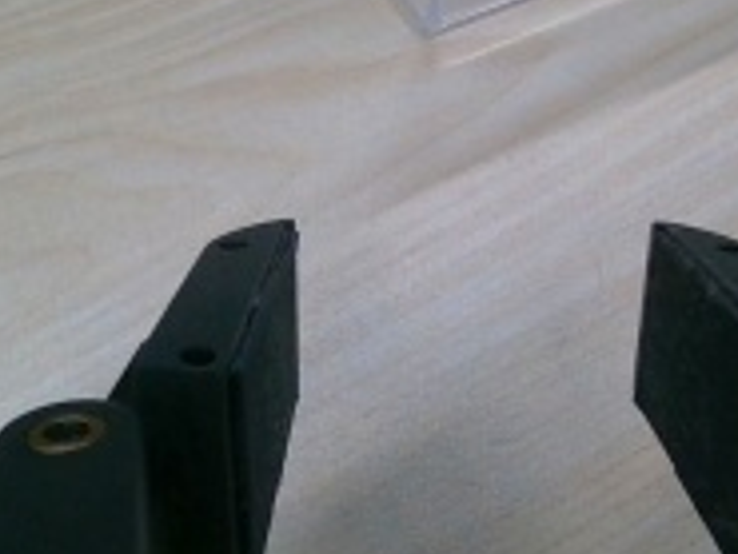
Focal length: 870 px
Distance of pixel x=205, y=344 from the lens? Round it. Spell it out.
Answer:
Three inches.
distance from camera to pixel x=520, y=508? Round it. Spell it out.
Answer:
Five inches.
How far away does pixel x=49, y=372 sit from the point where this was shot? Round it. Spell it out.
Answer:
Six inches.
